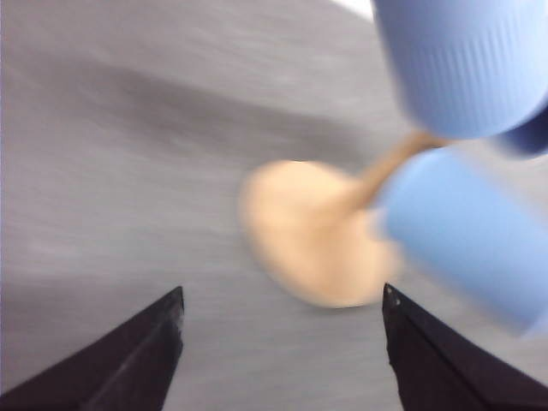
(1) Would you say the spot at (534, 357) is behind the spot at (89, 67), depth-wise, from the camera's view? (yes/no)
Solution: yes
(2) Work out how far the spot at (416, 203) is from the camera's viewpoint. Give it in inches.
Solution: around 8.7 inches
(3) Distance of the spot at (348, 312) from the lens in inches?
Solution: around 13.3 inches
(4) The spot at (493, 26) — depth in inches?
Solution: around 6.2 inches
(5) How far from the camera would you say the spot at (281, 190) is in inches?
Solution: around 14.2 inches
